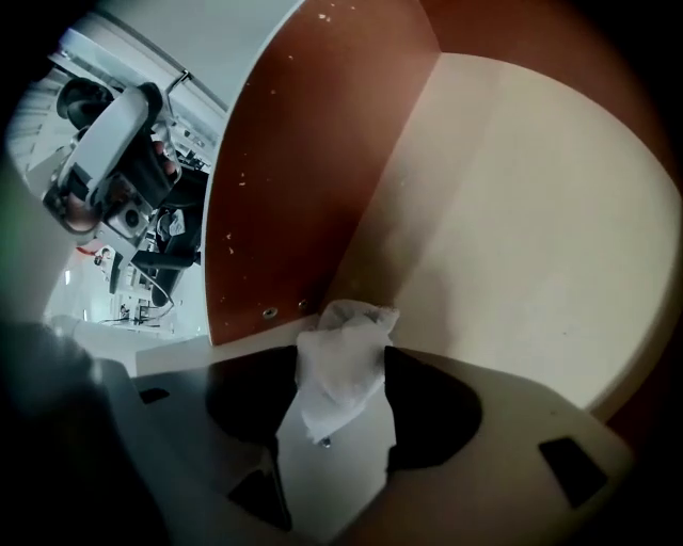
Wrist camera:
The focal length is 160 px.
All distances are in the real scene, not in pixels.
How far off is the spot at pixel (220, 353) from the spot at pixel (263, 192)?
Roughly 10.9 cm in a straight line.
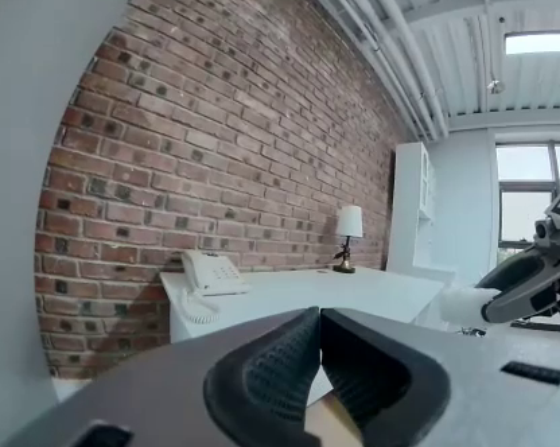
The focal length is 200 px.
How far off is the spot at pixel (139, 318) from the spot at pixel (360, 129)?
Roughly 162.8 cm in a straight line.
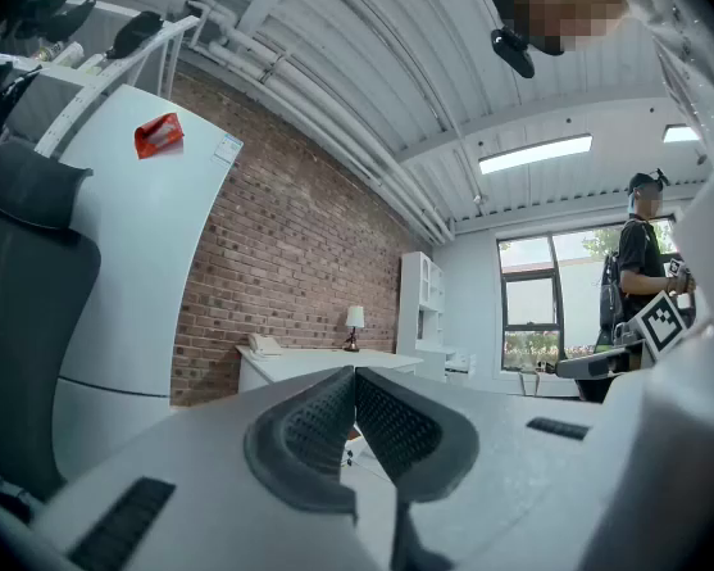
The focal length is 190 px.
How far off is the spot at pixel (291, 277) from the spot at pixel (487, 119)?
Roughly 221.3 cm in a straight line.
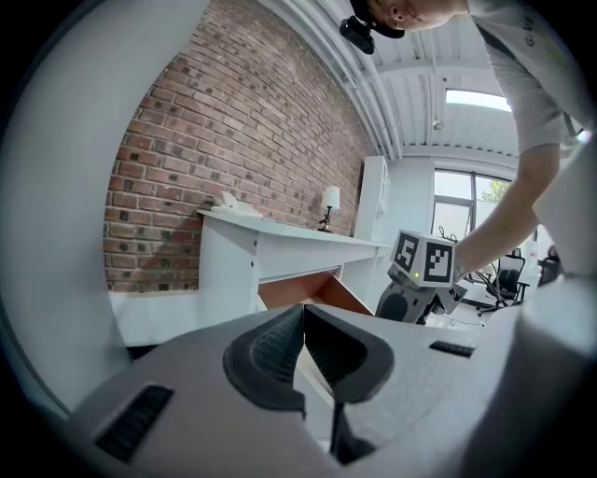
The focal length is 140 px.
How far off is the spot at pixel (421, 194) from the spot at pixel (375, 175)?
Roughly 149.0 cm in a straight line.
